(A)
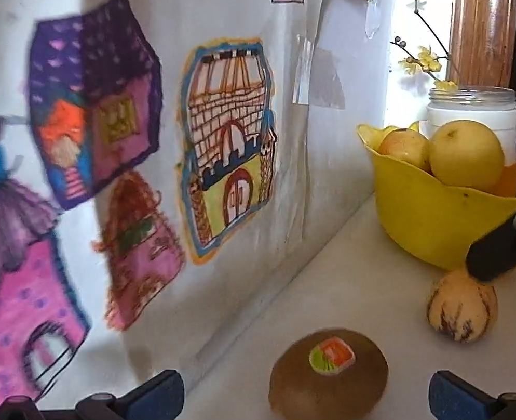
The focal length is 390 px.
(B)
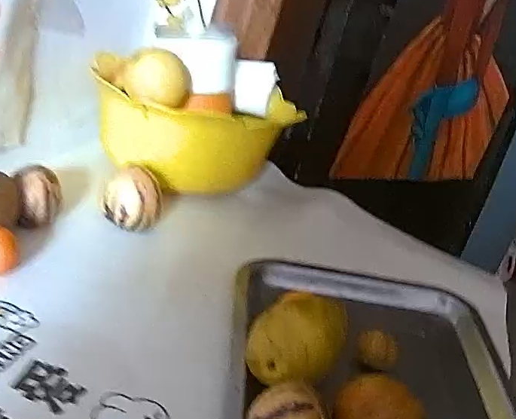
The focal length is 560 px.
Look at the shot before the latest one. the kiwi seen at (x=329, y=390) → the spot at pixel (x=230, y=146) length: 13 cm
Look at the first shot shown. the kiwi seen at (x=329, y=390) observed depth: 17 cm
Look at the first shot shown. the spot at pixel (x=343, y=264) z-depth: 32 cm
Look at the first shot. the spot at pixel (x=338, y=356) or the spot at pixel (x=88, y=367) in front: the spot at pixel (x=88, y=367)
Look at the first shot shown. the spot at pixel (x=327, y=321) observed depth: 26 cm
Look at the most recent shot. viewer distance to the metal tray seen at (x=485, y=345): 40 cm
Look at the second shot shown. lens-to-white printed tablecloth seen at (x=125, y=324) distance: 35 cm
